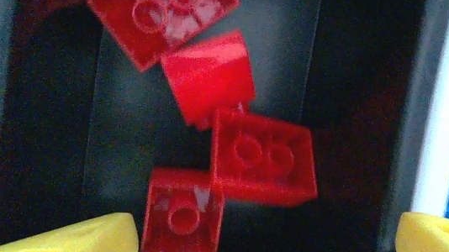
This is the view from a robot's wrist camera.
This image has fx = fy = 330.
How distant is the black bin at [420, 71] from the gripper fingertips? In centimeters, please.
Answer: 6.4
